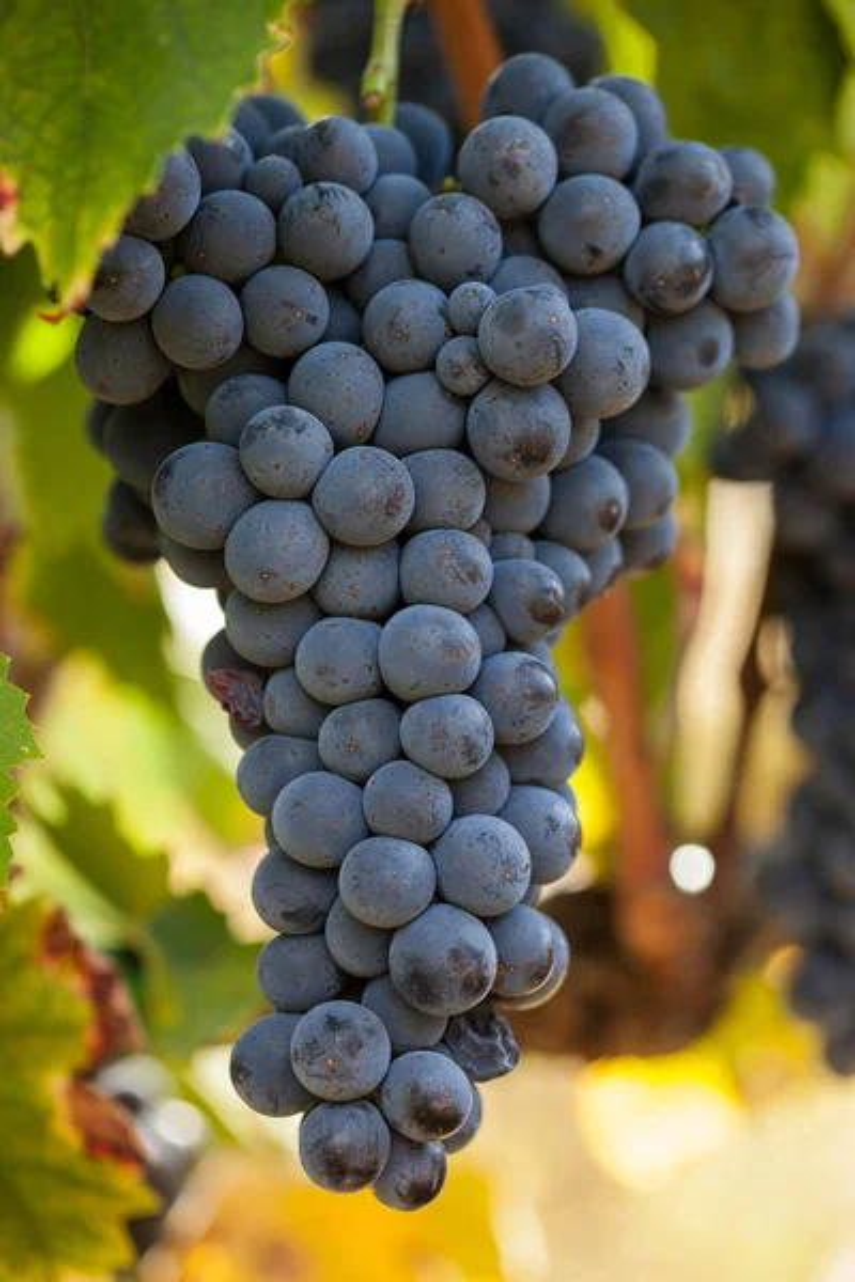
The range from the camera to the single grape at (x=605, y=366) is 29.9 centimeters.
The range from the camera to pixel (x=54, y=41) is 29.8 centimeters.
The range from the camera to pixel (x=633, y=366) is 30.1 centimeters.
